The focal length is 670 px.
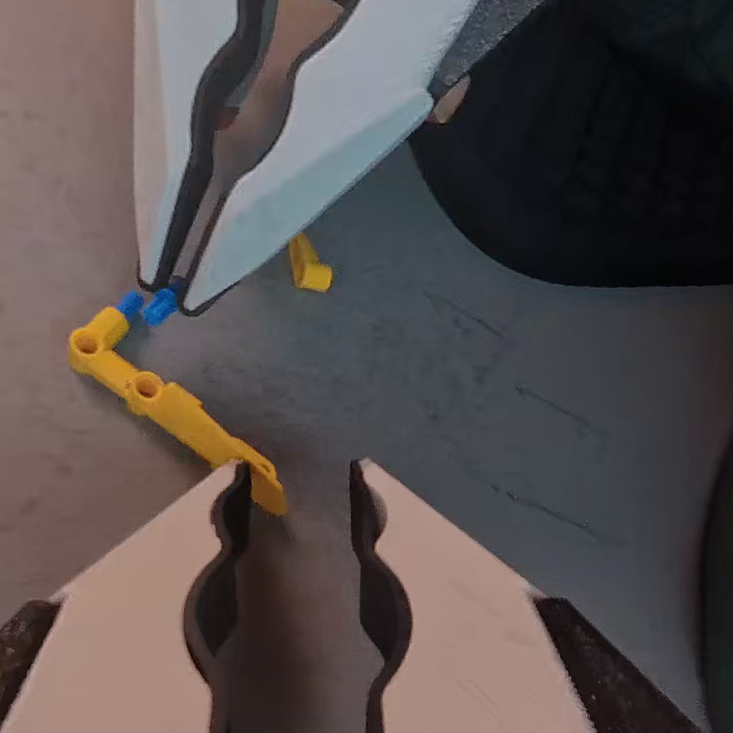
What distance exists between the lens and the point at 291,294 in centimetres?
19.6

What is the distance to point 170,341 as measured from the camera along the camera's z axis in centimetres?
17.0

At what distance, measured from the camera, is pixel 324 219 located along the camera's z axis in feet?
0.71

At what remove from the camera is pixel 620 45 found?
0.29m

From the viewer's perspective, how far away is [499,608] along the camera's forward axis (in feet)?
0.30

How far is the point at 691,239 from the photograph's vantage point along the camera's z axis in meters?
0.27

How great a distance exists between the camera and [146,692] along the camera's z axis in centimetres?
7.1

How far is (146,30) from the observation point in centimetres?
14.6

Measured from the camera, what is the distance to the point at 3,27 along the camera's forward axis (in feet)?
0.64
